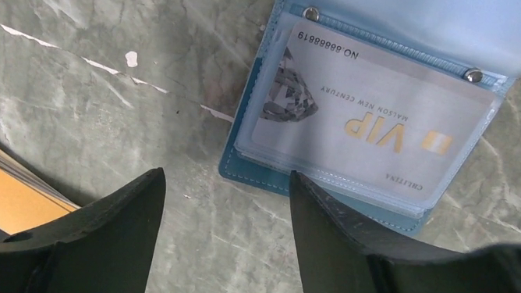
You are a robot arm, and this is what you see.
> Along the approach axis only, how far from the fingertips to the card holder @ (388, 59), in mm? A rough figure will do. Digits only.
26
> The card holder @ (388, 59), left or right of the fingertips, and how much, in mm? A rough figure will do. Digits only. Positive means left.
-64
